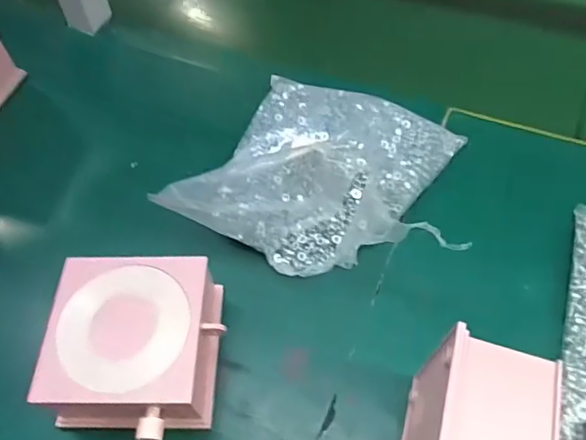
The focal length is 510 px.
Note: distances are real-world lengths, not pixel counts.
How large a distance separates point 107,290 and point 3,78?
324 millimetres

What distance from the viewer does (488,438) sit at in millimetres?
250

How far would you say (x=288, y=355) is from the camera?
0.38 m

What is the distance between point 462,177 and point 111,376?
36.9 cm

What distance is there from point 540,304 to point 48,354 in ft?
1.15

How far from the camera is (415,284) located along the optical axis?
41.2cm

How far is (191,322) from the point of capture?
338 millimetres

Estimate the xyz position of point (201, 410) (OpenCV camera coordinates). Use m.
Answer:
(-0.063, 0.132, 0.350)

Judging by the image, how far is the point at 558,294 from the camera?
0.39 metres

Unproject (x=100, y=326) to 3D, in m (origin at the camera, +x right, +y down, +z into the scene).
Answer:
(-0.127, 0.070, 0.334)

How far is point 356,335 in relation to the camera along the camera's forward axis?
391mm

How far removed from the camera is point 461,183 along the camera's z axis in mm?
513

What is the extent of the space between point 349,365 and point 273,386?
5.8 centimetres

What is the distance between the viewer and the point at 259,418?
35.8 cm

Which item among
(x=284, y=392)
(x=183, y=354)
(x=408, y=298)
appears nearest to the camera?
(x=183, y=354)

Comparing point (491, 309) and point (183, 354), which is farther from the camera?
point (491, 309)

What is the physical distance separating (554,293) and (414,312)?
105 mm

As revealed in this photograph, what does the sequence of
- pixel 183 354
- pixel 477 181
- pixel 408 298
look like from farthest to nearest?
pixel 477 181 → pixel 408 298 → pixel 183 354

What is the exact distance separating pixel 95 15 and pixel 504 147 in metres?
0.47

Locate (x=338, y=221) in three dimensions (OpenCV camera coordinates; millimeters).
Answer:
(37, 2, 418)

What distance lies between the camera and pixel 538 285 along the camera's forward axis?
398 mm

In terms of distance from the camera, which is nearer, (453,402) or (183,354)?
(453,402)
